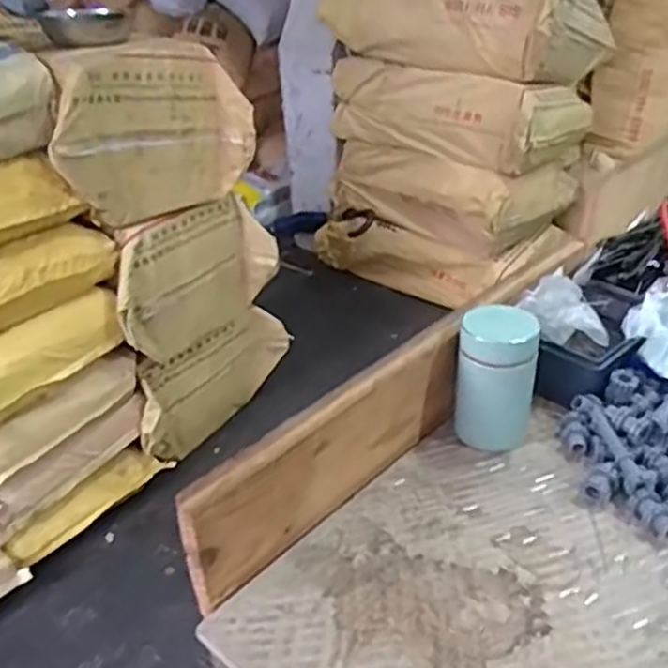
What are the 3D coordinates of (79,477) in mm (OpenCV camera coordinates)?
(-532, 299, 1475)

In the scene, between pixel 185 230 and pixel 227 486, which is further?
pixel 185 230

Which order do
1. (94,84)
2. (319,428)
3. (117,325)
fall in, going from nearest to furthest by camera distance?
(319,428) → (94,84) → (117,325)

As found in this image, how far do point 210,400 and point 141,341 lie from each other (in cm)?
31.8

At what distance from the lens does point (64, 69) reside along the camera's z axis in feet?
4.031

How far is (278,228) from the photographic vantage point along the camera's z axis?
2.742m

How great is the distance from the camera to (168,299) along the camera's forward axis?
59.04 inches

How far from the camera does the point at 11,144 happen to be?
49.57 inches

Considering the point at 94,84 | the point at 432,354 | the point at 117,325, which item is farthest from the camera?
the point at 117,325

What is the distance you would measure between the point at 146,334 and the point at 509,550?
111.3 cm

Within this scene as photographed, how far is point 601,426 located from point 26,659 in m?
1.181

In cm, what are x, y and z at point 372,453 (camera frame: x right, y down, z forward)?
(3.2, 9.8, 58.0)

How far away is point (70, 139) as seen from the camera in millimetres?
1237

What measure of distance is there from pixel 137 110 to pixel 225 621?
3.539 feet

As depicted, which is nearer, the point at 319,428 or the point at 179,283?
the point at 319,428

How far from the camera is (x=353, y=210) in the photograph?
233.9 centimetres

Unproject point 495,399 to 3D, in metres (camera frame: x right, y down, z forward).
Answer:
(0.138, 0.055, 0.601)

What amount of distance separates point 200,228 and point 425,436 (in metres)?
1.002

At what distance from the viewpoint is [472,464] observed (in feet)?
1.986

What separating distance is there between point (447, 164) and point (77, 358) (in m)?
1.212

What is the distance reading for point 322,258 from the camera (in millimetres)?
2399

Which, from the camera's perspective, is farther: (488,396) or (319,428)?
(488,396)

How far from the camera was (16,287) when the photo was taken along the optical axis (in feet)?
4.214
